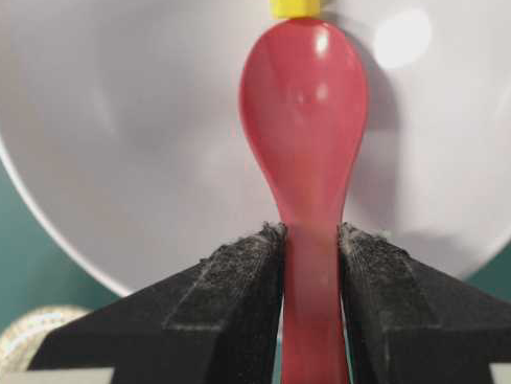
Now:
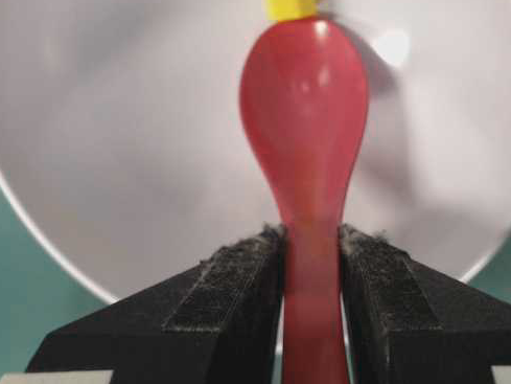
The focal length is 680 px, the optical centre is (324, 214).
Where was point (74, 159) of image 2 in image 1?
[73, 124]
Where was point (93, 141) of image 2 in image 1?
[94, 112]
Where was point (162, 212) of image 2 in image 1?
[152, 194]
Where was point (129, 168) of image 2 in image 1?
[125, 146]
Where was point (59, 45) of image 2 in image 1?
[79, 12]
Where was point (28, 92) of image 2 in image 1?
[41, 48]
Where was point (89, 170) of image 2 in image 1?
[85, 138]
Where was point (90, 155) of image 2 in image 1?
[89, 124]
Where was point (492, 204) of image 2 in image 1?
[497, 202]
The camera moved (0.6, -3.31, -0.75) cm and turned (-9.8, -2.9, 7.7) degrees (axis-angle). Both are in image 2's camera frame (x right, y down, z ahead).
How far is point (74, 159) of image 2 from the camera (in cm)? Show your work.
In image 1: (73, 124)
Lens distortion: small
Without the rotation = (73, 124) rotated by (9.8, 2.9, -7.7) degrees = (86, 38)
Shift in y = 38 - 159 = -121 px
Pixels from centre = 38 - 214 = -176 px
Depth = (focal length * move down - pixels from centre * move ahead) / shift = (680 * (-3.31) - (-176) * (-0.75)) / (-121) = (-2250.8 - 132) / (-121) = -2382.8 / (-121) = 19.7 cm
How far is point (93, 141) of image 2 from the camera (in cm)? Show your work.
In image 1: (94, 112)
Lens distortion: small
Without the rotation = (94, 112) rotated by (9.8, 2.9, -7.7) degrees = (104, 23)
Shift in y = 23 - 141 = -118 px
Pixels from centre = 23 - 214 = -191 px
Depth = (focal length * move down - pixels from centre * move ahead) / shift = (680 * (-3.31) - (-191) * (-0.75)) / (-118) = (-2250.8 - 143.25) / (-118) = -2394.05 / (-118) = 20.3 cm
